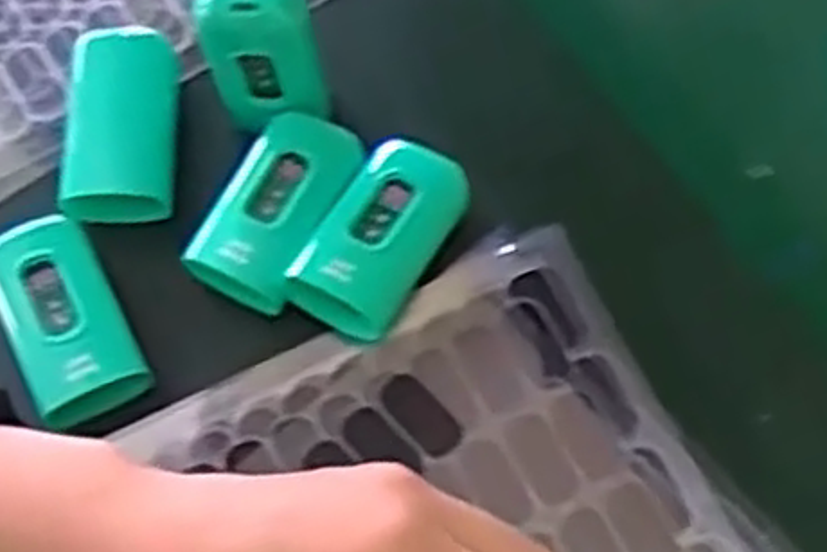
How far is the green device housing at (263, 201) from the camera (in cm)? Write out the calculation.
Opposite edges: (321, 118), (225, 295)
True size ≈ 6.9 cm
Apparent size = √((321 - 225)² + (295 - 118)²) = 201 px
Focal length ≈ 1180 px
Distance from the camera = focal length · true size / apparent size = 1180 · 6.9 / 201 = 40.5 cm
